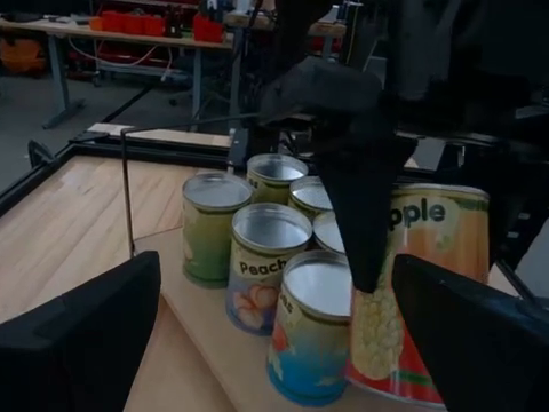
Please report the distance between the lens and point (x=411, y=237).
The camera sees point (x=411, y=237) at a depth of 179 millimeters.
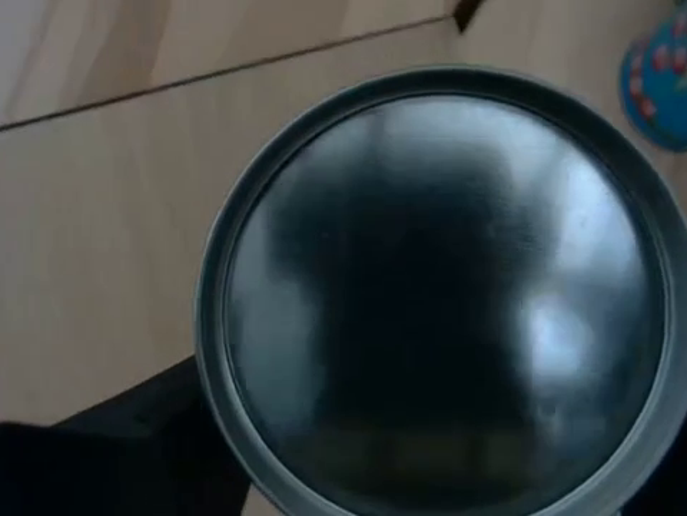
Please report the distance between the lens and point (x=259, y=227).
The camera sees point (x=259, y=227) at a depth of 74 millimeters.
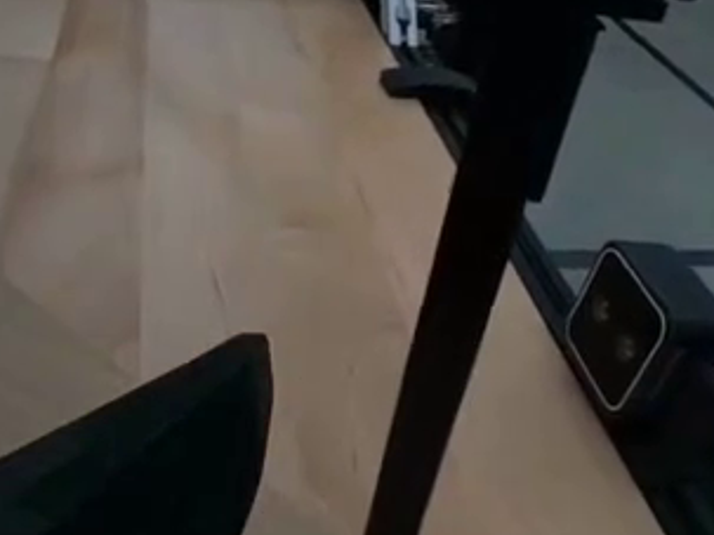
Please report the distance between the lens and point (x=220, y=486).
The camera sees point (x=220, y=486) at a depth of 91 millimeters.
